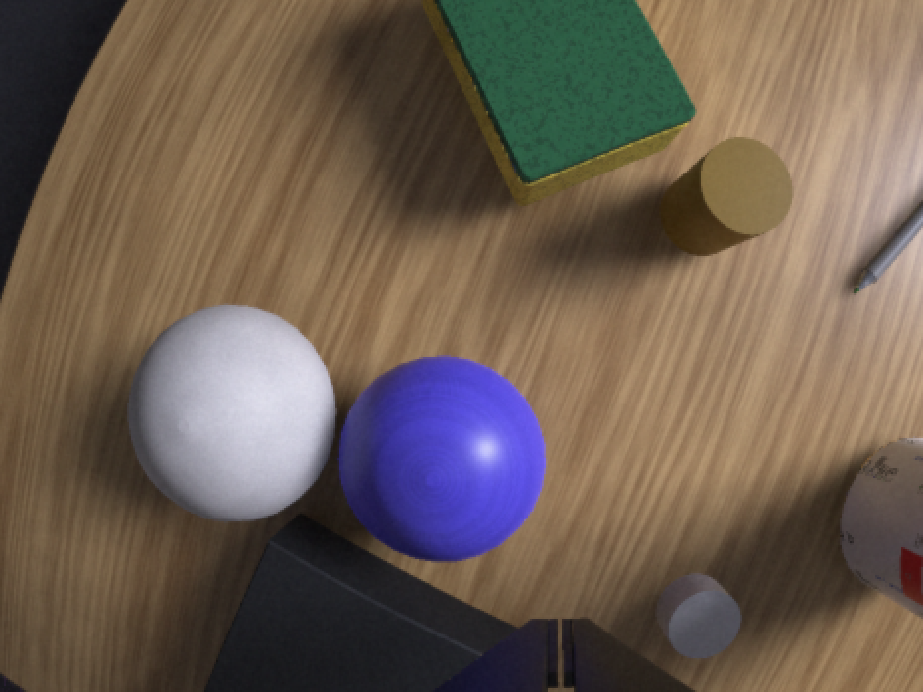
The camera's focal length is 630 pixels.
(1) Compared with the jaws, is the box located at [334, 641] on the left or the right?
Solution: Going by the photo, left.
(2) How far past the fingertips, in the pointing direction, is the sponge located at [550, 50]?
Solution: 3.8 cm or so.
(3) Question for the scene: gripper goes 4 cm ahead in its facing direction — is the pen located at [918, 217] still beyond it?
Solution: yes
